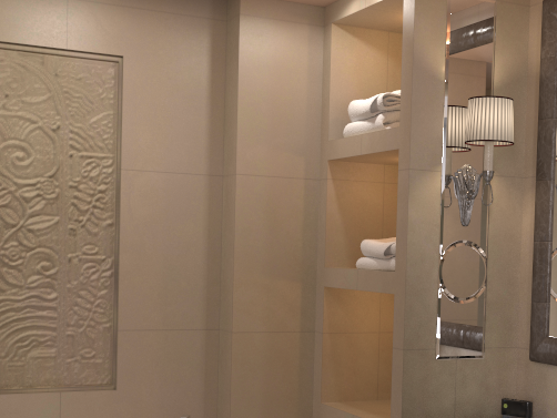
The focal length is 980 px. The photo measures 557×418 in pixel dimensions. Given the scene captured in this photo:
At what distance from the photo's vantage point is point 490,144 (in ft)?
11.2

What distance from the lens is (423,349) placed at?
347 centimetres

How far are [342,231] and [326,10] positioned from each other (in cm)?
92

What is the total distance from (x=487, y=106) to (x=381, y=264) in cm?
73

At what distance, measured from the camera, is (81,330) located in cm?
396

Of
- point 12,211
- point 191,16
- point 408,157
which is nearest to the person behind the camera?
point 408,157

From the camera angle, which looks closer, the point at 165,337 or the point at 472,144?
the point at 472,144

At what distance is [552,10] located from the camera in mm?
3490

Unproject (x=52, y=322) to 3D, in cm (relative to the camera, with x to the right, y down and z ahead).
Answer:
(-88, 44, 392)

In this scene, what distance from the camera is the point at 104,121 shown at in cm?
402

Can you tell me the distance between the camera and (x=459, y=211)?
3536 millimetres

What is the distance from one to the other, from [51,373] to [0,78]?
44.8 inches

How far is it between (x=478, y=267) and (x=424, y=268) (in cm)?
23

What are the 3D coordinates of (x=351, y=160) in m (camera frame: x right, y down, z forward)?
(0.30, -0.20, 4.05)

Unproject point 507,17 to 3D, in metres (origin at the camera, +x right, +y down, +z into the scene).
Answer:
(0.85, -0.71, 3.64)

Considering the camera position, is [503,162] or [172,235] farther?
[172,235]

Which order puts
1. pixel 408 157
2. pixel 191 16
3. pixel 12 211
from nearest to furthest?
pixel 408 157
pixel 12 211
pixel 191 16

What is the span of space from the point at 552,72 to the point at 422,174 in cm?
59

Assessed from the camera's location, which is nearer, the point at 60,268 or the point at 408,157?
the point at 408,157

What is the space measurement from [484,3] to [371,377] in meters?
1.61

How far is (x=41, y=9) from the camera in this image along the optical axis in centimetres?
391

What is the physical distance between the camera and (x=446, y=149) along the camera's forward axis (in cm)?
352

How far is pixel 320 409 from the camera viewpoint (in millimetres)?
4063
